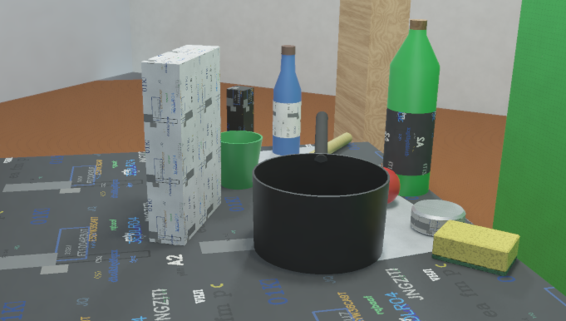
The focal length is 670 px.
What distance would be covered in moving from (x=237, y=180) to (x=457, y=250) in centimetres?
44.4

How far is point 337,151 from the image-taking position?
148.9cm

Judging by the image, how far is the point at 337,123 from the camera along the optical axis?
294.2 centimetres

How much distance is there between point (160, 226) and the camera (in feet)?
3.276

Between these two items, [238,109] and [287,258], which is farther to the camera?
[238,109]

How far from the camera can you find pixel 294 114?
4.683 ft

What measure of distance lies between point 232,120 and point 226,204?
0.211m

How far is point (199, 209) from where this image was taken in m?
1.053

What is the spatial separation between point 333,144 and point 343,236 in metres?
0.576

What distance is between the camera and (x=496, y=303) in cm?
85.2

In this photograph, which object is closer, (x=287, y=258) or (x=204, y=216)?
(x=287, y=258)

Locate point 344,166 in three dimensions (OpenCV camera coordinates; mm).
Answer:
(98, 10, 1065)

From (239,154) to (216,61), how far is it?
19.7cm

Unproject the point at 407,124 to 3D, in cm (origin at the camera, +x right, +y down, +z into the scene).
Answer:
(21.9, -6.4, 118.4)

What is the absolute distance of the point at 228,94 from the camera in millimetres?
1298

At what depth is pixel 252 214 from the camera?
44.36 inches

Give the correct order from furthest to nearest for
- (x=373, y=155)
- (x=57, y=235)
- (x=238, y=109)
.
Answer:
(x=373, y=155) → (x=238, y=109) → (x=57, y=235)

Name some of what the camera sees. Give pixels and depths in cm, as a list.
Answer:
- can (434,215): 104.1 cm
- bottle (287,106): 141.7 cm
- cup (238,158): 121.2 cm
- pot (318,219): 89.3 cm
